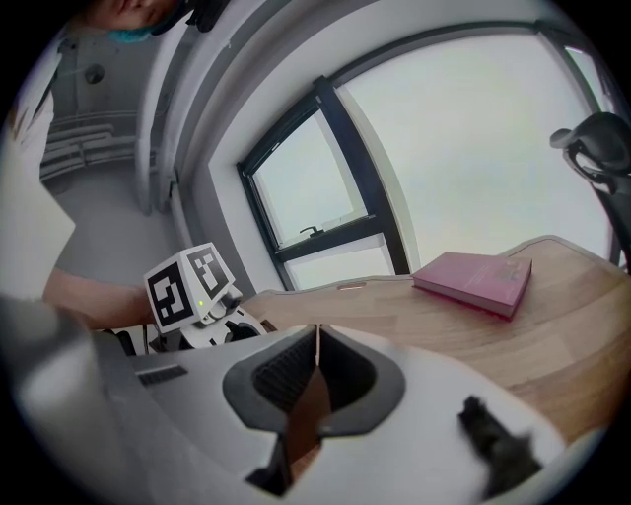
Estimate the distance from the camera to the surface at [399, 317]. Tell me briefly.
Depth: 26.8 cm.
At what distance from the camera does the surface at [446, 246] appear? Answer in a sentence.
The surface at [446, 246] sits about 63.3 cm away.
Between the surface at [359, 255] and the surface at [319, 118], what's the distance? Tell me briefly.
About 88.0 cm, straight-line.
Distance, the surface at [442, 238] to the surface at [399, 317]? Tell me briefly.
Straight line: 63.3 cm.
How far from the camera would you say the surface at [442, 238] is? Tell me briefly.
Approximately 63.6 cm.
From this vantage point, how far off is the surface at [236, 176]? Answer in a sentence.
I'd estimate 109.7 cm.
